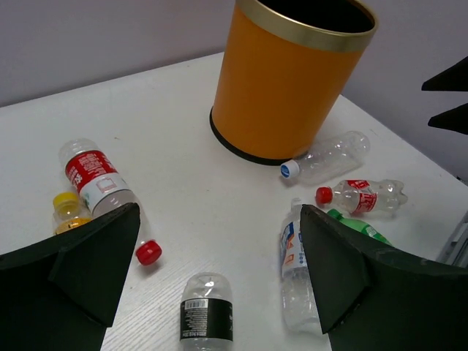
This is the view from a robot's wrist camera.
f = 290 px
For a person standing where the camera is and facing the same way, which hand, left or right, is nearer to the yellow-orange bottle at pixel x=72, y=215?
Left
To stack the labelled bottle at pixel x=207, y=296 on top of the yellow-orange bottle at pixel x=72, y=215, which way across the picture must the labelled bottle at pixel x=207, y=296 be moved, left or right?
Left
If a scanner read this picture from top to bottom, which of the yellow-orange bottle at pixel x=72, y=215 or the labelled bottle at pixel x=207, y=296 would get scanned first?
The yellow-orange bottle
